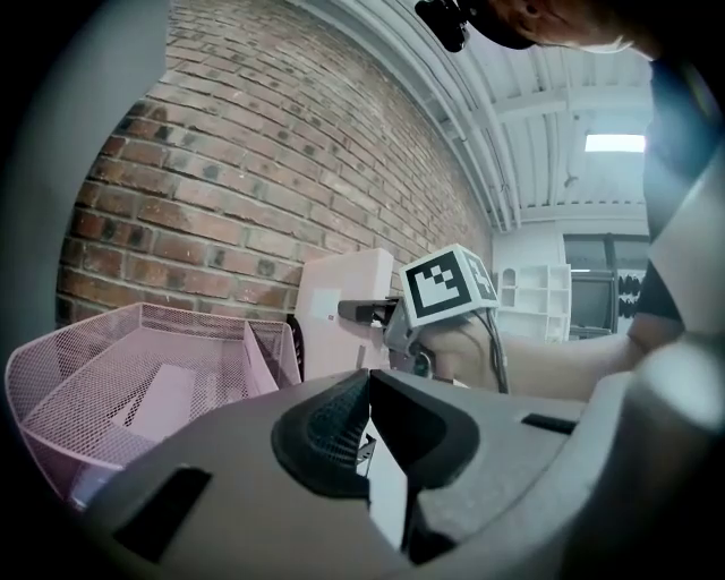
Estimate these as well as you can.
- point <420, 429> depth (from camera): 6.3 centimeters
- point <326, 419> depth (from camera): 6.4 centimeters
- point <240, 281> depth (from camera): 31.7 centimeters
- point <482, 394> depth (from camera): 6.4 centimeters
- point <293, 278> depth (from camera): 39.8 centimeters
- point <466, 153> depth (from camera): 125.2 centimeters
